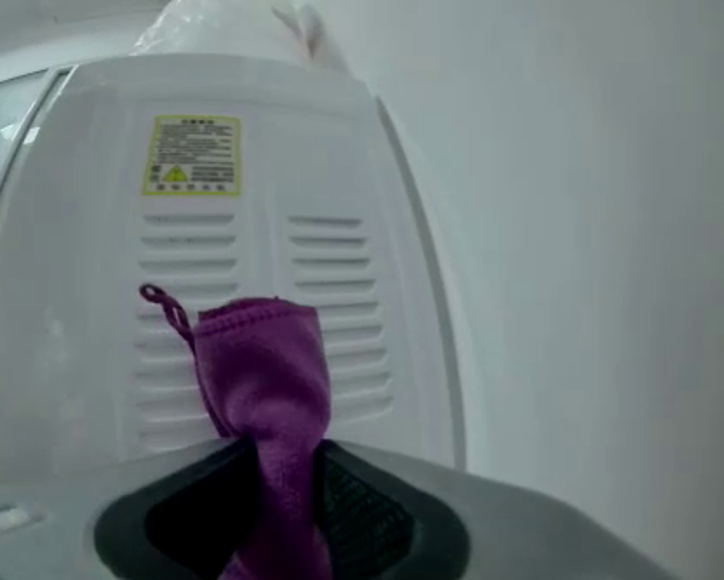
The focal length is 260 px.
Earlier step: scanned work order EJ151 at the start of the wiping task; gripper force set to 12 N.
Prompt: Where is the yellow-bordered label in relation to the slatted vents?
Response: Above the vents, on the white panel

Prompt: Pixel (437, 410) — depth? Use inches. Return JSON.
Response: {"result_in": 7}

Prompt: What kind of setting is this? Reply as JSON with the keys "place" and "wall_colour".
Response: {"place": "indoors, beside a white vented appliance or cabinet", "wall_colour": "white"}

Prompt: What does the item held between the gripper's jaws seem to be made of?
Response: Soft fabric

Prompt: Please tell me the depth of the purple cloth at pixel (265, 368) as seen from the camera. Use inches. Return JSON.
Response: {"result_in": 4}

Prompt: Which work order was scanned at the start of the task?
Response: EJ151

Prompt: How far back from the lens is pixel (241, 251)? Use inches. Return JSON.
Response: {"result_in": 5}

